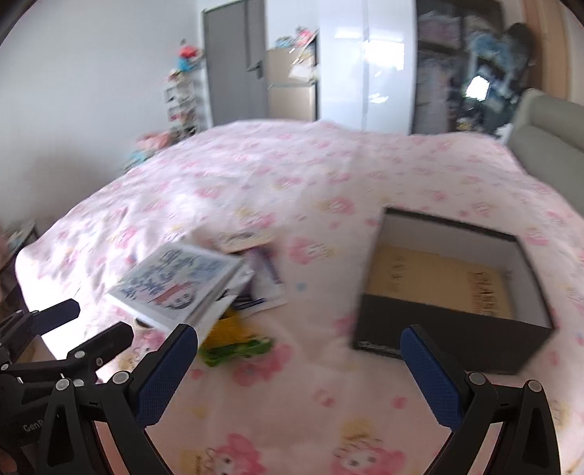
The spot at [173, 116] is how far from the camera? -> 224.0 cm
Is it the spot at [162, 249] or the spot at [295, 357] that's farther from the camera? -> the spot at [162, 249]
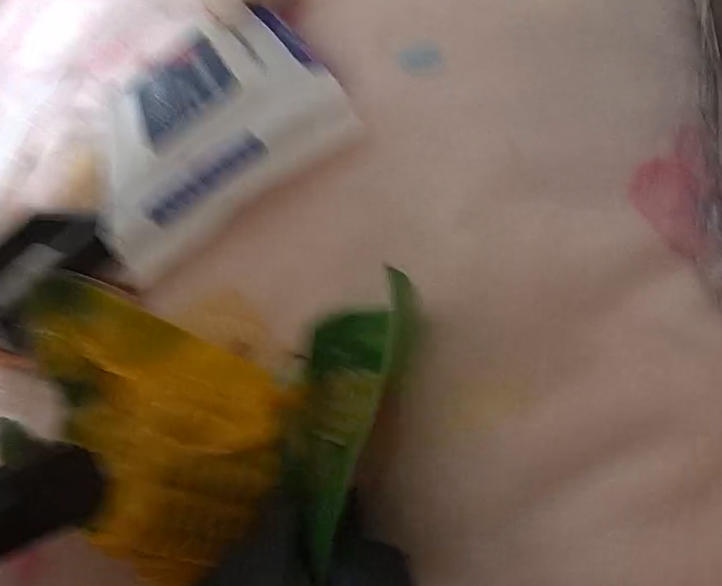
The spot at [567, 128] is how far from the camera? -> 13.9 cm
Is it the spot at [603, 233] or the spot at [628, 417] that's farther from the camera? -> the spot at [603, 233]
